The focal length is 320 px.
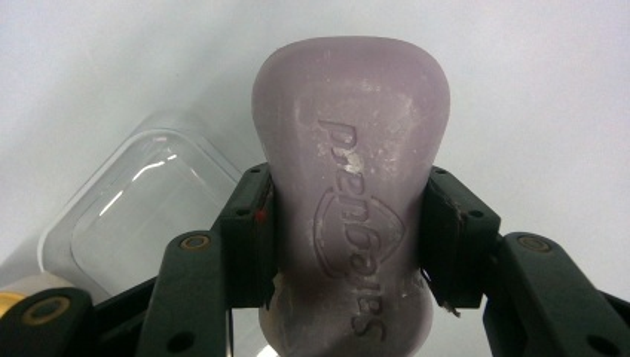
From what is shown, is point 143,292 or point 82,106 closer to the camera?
point 143,292

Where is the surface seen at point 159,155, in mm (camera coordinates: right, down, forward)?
(-78, -12, 161)

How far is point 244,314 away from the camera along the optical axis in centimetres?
17.0

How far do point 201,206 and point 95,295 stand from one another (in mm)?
73

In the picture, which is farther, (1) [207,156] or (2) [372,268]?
(1) [207,156]

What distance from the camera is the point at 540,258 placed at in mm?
62

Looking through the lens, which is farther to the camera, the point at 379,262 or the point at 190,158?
the point at 190,158

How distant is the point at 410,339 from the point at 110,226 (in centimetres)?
15.6

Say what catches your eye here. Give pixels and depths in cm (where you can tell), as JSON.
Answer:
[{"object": "pale purple soap bar", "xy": [349, 149], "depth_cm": 6.6}, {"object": "clear plastic lid", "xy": [137, 207]}]

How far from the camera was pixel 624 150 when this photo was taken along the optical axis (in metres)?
0.17

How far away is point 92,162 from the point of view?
0.527ft

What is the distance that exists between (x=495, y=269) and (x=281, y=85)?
2.35 inches

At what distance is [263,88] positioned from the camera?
0.07 meters

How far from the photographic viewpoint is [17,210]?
0.16m

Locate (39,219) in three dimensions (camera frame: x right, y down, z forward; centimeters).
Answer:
(-14.0, 2.1, 16.3)

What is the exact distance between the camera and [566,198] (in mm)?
170

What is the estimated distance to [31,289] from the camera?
5.63 inches
